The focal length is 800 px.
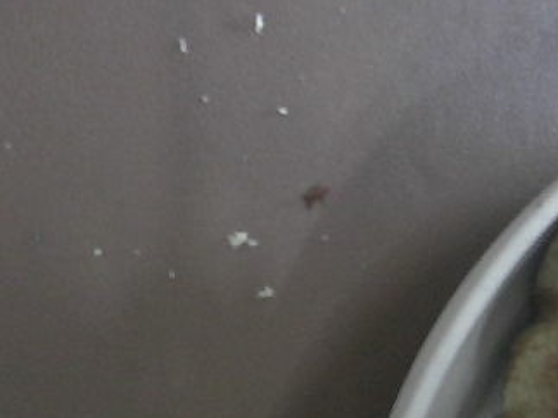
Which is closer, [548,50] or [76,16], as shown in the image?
[76,16]

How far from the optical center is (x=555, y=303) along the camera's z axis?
150mm

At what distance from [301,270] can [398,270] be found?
2.0 cm

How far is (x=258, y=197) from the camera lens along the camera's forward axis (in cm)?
14.6

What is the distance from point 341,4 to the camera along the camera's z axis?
148 millimetres

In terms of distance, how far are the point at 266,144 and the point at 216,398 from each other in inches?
1.87

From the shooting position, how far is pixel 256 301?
14.8cm

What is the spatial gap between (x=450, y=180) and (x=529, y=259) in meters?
0.022

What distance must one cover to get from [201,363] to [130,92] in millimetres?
50

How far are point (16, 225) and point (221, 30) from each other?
48 millimetres

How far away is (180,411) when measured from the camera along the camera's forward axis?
14.6cm

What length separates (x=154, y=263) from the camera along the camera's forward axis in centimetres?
14.1

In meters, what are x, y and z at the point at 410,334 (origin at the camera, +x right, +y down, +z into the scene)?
(0.026, 0.025, 0.160)

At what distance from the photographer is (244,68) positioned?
0.143 m

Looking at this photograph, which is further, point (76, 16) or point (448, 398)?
point (448, 398)

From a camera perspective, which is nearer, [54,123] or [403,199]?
[54,123]

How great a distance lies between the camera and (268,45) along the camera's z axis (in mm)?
144

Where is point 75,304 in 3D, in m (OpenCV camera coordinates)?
(-0.035, 0.016, 0.138)

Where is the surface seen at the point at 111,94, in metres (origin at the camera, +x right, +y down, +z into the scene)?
(-0.028, -0.019, 0.136)

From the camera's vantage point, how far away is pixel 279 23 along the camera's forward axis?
14.4 cm

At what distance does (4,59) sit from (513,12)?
9.7 cm
